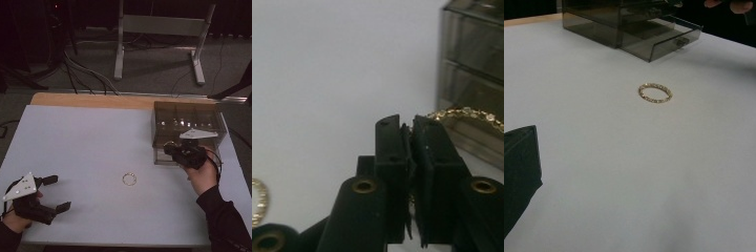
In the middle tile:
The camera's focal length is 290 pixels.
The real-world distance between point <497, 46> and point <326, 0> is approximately 26 cm.
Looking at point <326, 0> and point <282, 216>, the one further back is point <326, 0>.
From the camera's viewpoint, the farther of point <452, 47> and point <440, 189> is point <452, 47>.
